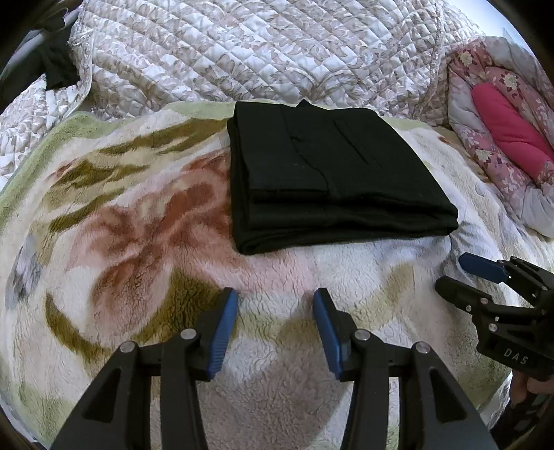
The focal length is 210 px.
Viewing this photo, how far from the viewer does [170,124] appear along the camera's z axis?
23.5cm

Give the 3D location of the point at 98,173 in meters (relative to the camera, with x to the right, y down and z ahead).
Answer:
(-0.192, -0.070, 0.164)

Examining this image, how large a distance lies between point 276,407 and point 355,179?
15.2 cm

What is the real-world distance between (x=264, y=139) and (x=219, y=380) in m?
0.182

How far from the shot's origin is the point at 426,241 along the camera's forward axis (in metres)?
0.155

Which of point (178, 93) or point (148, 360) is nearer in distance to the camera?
point (148, 360)

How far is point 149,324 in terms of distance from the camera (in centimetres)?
10.7

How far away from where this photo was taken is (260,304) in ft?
0.382

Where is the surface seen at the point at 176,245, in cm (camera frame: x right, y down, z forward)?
(-6.8, 0.6, 13.7)

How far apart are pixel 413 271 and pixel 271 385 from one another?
0.410ft

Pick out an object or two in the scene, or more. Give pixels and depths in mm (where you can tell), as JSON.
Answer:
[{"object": "pink floral quilt", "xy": [501, 138]}, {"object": "quilted bedspread", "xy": [262, 52]}, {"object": "fleecy floral blanket", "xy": [145, 221], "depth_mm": 164}, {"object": "black pants", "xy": [329, 172], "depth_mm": 144}]

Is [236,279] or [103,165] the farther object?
[103,165]

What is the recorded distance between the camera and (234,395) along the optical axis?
8.4 centimetres

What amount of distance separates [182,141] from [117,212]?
5.05 inches

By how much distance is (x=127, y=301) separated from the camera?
4.55 inches

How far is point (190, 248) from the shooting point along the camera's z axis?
134mm

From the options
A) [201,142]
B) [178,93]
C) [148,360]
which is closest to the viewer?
[148,360]

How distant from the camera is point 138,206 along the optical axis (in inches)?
6.86
